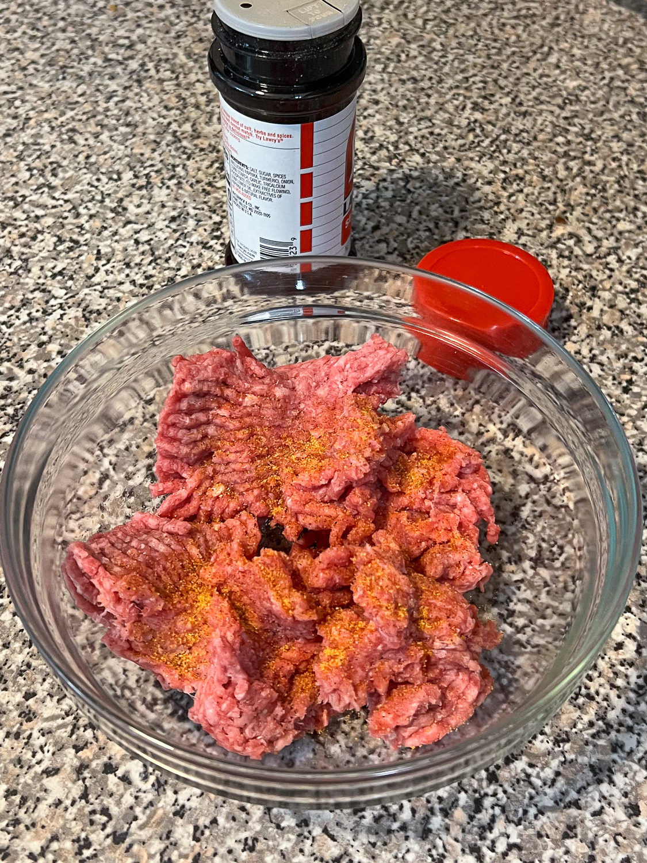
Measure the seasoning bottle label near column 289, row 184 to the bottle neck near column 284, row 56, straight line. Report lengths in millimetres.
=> Around 63 millimeters.
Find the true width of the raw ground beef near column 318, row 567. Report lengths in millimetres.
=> Best guess: 146 millimeters.
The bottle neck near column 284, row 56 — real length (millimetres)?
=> Maybe 51 millimeters.
